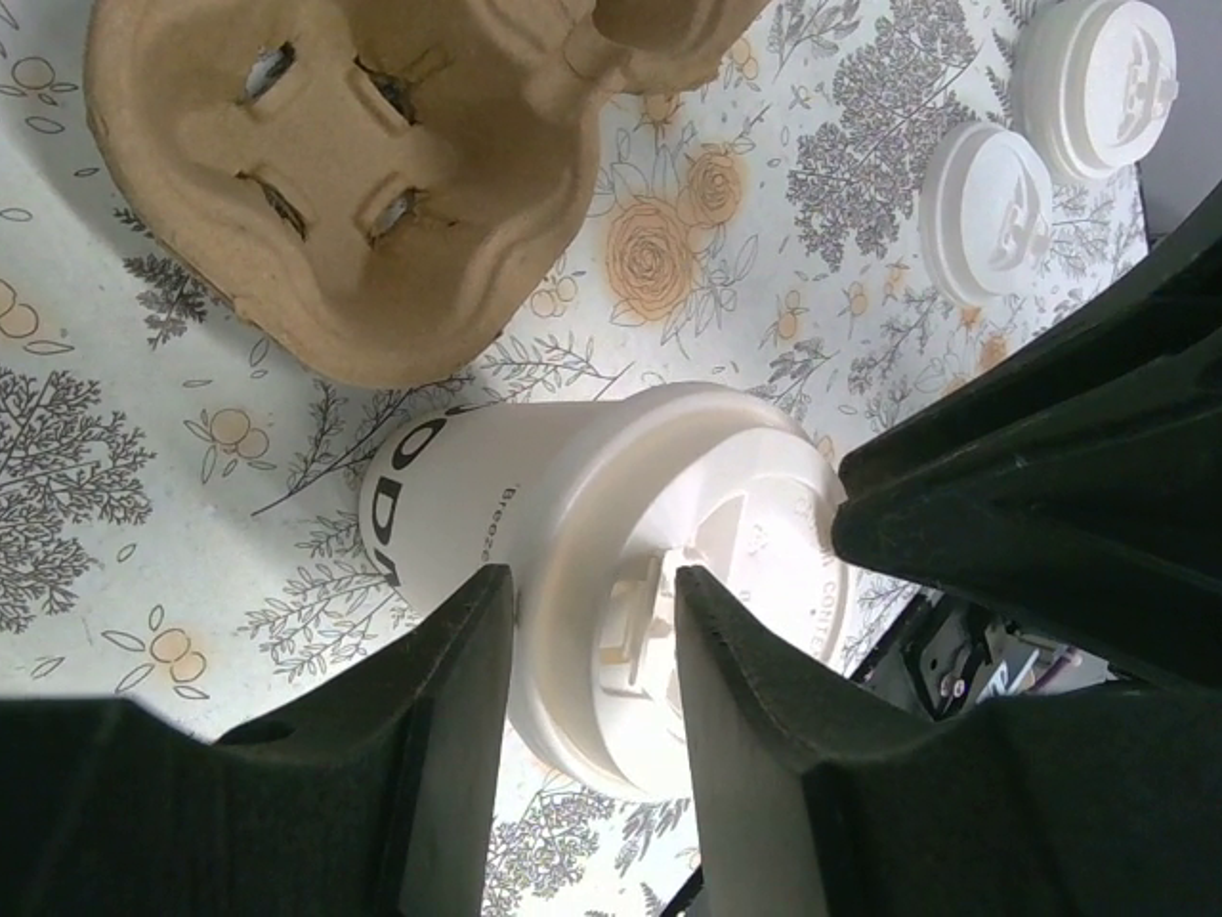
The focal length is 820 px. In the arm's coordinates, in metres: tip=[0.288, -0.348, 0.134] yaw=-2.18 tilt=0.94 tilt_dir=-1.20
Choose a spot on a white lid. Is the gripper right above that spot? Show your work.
White lid: at (984, 191)
Where the gripper would land: (597, 570)
Error right in the image: about 0.300 m
Error up in the image: about 0.117 m
Image right, in the arm's axes = (cos(yaw), sin(yaw)) = (cos(-2.18), sin(-2.18)) = (-0.572, -0.820)
Image up, in the arm's axes = (-sin(yaw), cos(yaw)) = (0.820, -0.572)
Move = error right * image right + error up * image up = 0.300 * (-0.572, -0.820) + 0.117 * (0.820, -0.572) = (-0.076, -0.313) m
Target = tip + move = (0.288, -0.348) + (-0.076, -0.313) = (0.212, -0.661) m
Length of the move = sqrt((-0.076)^2 + (-0.313)^2) = 0.322 m
Lined up (within 0.02 m)? 0.322 >= 0.02, so no
